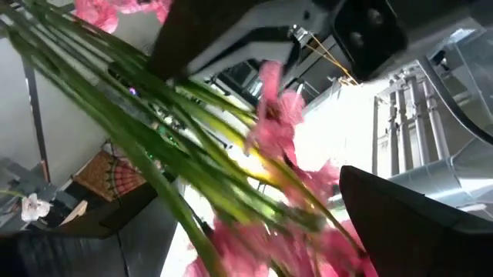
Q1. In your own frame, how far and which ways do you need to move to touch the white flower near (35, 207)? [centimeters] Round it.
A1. 22 to the left, 10 down and 11 forward

